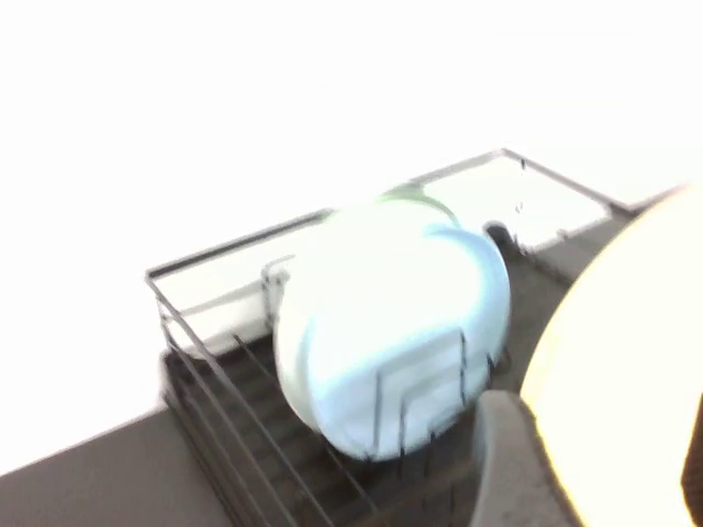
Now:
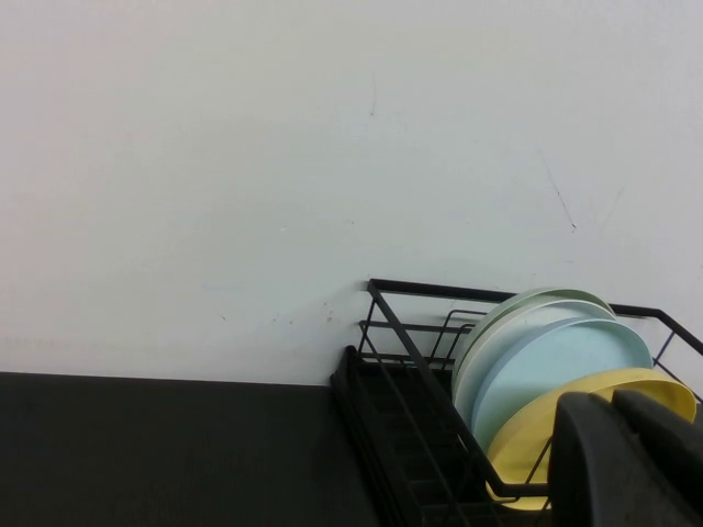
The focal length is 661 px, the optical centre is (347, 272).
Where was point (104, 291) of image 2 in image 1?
out of view
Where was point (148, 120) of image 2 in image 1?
out of view
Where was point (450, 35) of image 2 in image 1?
out of view
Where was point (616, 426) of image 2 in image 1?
on the gripper
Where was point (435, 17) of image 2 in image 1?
out of view
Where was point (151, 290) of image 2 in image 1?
out of view
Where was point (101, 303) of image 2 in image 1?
out of view
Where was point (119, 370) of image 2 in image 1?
out of view
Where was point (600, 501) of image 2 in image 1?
on the gripper
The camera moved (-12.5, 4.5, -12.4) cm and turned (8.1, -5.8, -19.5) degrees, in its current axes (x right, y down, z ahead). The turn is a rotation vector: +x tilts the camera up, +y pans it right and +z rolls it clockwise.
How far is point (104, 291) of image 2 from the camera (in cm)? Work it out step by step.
In image 1: out of view, so can't triangulate
Estimated depth ≈ 63.0 cm
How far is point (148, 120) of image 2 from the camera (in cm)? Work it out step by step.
In image 1: out of view, so can't triangulate
Estimated depth ≈ 56.4 cm
